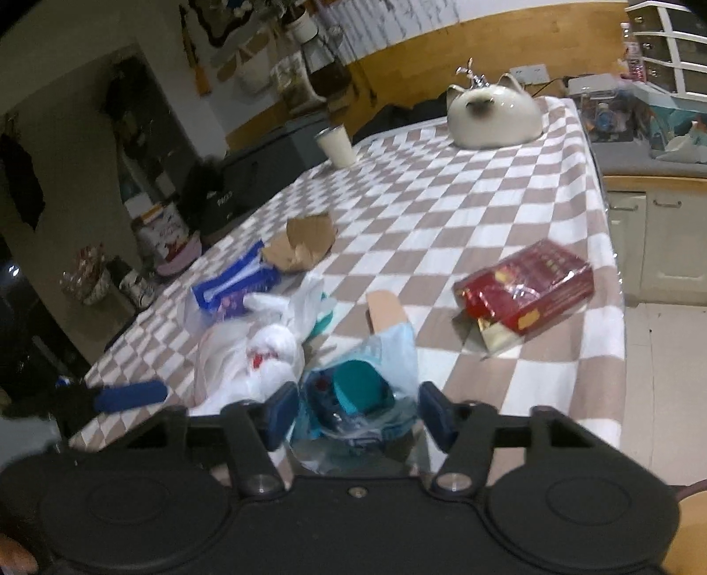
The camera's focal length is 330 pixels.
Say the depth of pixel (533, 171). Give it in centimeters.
Around 35.3 cm.
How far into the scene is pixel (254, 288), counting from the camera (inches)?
It's about 13.9 in away.
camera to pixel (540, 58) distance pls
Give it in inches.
Its depth is about 36.5 in.
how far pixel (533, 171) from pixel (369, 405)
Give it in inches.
That's roughly 14.9 in.
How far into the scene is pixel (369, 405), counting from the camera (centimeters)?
It's 12.3 cm away.
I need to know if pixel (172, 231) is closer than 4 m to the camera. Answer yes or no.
Yes
